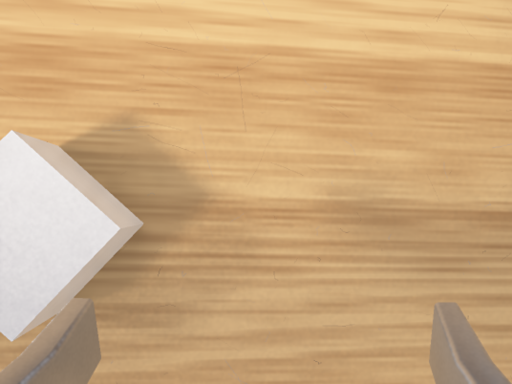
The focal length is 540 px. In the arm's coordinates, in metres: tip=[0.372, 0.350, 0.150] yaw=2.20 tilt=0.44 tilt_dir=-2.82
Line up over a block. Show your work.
Block: pixel (51, 231)
Where the gripper would land: (247, 265)
Gap right in the image ~ -0.071 m
Gap up in the image ~ 0.017 m
Image right, in the arm's axes = (cos(yaw), sin(yaw)) = (cos(2.20), sin(2.20)) = (-0.589, 0.808)
Image up, in the arm's axes = (-sin(yaw), cos(yaw)) = (-0.808, -0.589)
Move = gap right * image right + gap up * image up = -0.071 * (-0.589, 0.808) + 0.017 * (-0.808, -0.589) = (0.028, -0.067) m
New position = tip + move = (0.372, 0.350) + (0.028, -0.067) = (0.400, 0.283) m
Distance to move = sqrt(0.028**2 + (-0.067)**2) = 0.073 m
Already lined up (within 0.02 m)? 0.073 >= 0.02, so no
